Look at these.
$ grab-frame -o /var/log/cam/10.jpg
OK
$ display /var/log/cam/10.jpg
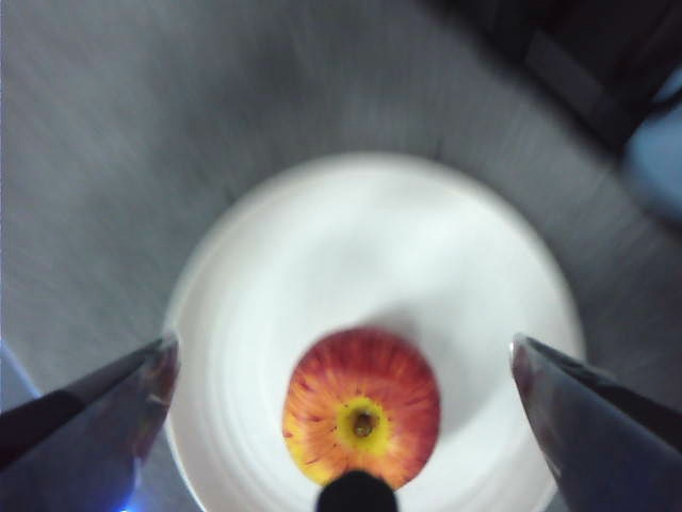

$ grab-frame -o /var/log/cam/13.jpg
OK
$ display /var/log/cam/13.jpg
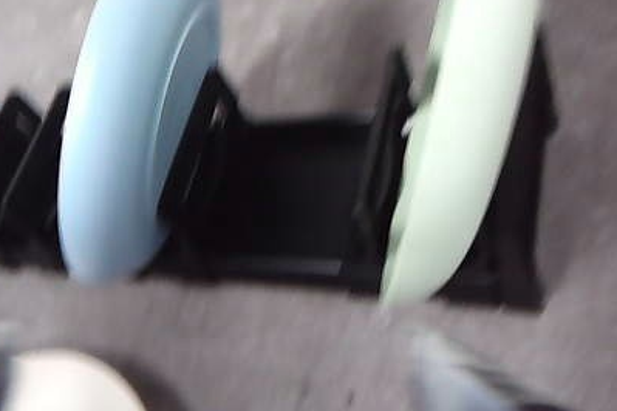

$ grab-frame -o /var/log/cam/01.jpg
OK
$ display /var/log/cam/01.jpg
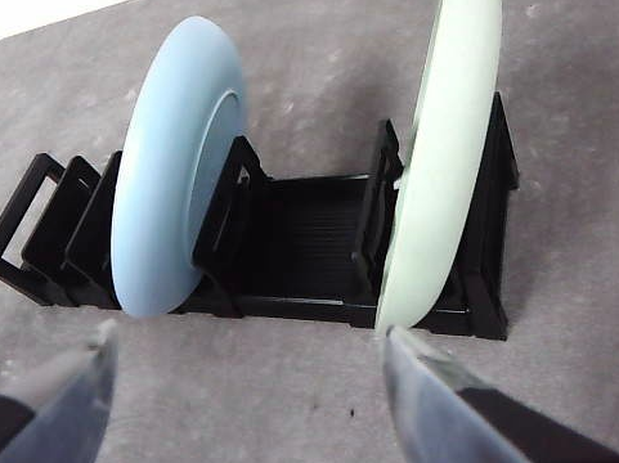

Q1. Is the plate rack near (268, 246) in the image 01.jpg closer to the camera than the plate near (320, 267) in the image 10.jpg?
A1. No

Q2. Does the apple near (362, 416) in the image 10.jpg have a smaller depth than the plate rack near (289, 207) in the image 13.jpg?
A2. Yes

